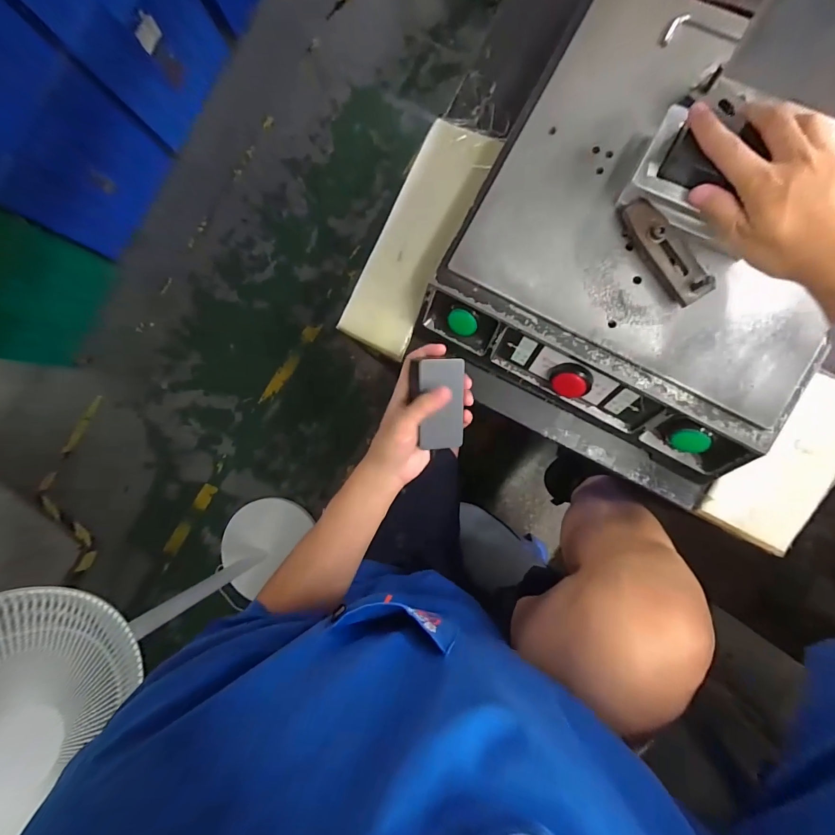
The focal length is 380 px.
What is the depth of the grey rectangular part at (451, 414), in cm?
39.0
